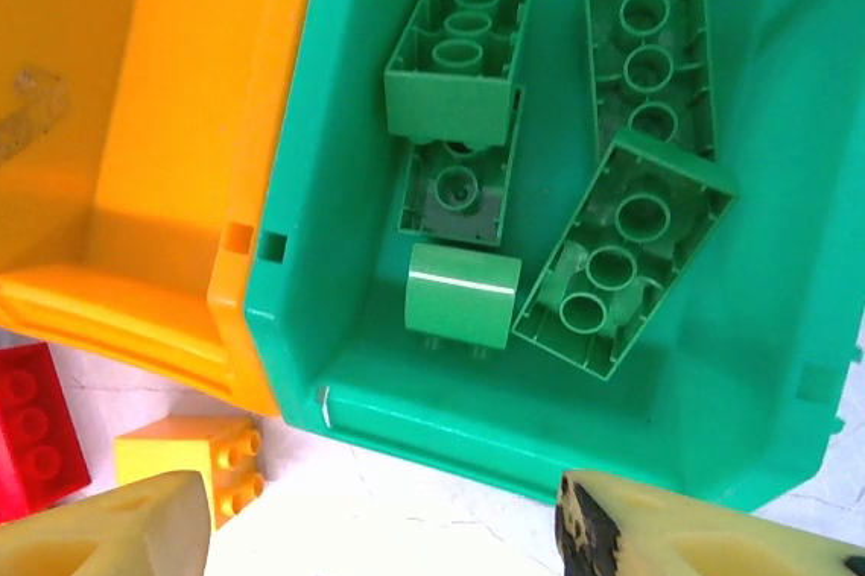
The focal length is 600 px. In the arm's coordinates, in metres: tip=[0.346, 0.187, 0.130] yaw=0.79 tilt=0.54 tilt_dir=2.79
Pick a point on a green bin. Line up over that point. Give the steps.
Green bin: at (744, 412)
Where the gripper would land: (444, 412)
Gap right in the picture ≈ 0.067 m
Gap up in the picture ≈ 0.006 m
Picture right, in the arm's axes = (cos(yaw), sin(yaw)) = (cos(0.79), sin(0.79)) = (0.704, 0.710)
Picture up, in the arm's axes = (-sin(yaw), cos(yaw)) = (-0.710, 0.704)
Move = gap right × picture right + gap up × picture up = 0.067 × (0.704, 0.710) + 0.006 × (-0.710, 0.704) = (0.043, 0.052) m
New position = tip + move = (0.346, 0.187) + (0.043, 0.052) = (0.389, 0.239) m
Length of the move = √(0.043² + 0.052²) = 0.067 m
Lined up already (within 0.02 m)? 0.067 ≥ 0.02, so no
